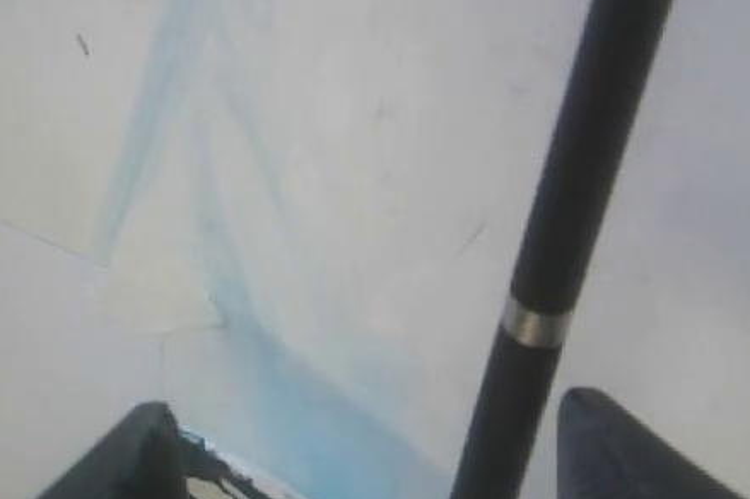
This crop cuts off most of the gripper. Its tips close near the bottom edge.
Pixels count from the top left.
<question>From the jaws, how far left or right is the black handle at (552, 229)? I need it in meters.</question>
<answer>0.025 meters right</answer>
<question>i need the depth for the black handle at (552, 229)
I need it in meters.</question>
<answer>0.110 meters</answer>
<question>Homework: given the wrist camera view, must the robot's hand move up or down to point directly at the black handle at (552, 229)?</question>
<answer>up</answer>
